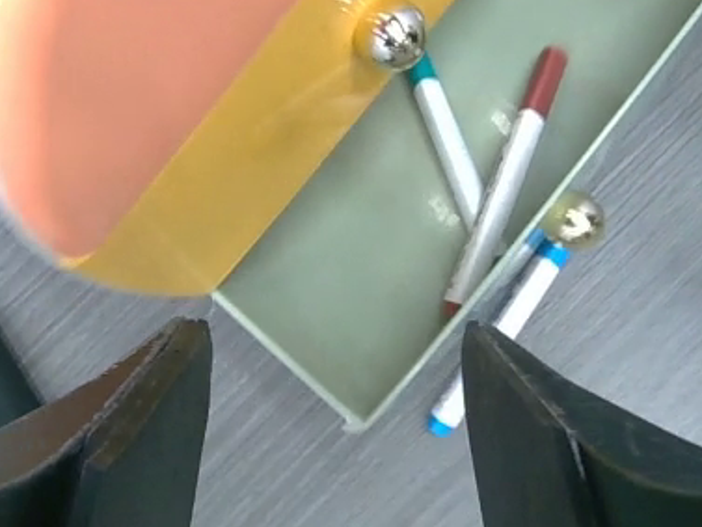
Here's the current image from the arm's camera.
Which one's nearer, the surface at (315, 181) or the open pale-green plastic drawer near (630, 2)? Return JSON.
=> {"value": "open pale-green plastic drawer near (630, 2)"}
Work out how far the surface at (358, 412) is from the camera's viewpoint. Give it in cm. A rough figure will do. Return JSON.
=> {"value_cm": 25}
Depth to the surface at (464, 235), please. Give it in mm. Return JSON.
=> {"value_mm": 321}
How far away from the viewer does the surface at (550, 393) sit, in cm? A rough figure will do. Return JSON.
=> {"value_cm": 10}
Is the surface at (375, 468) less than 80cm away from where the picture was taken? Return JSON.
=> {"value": true}
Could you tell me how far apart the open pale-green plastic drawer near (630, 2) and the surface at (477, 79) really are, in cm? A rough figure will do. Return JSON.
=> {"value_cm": 7}
